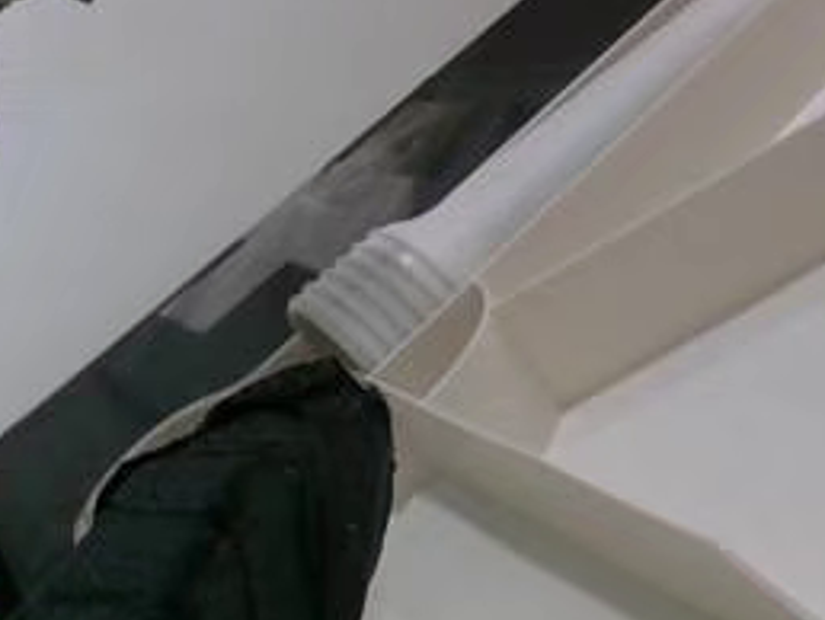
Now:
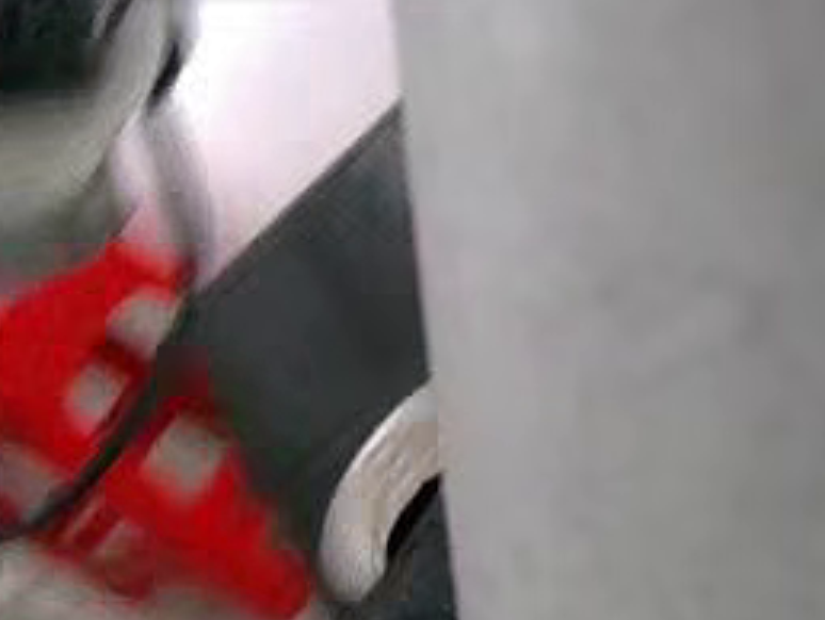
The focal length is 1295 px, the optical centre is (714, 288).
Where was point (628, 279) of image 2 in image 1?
out of view
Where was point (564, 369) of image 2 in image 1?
out of view
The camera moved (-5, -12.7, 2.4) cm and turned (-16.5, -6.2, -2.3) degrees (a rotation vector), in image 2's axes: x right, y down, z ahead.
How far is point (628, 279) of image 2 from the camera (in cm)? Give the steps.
Same point in image 1: out of view, so can't triangulate
Depth by eye ≈ 5.4 cm
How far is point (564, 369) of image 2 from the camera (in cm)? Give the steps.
Same point in image 1: out of view, so can't triangulate
Depth by eye ≈ 5.6 cm
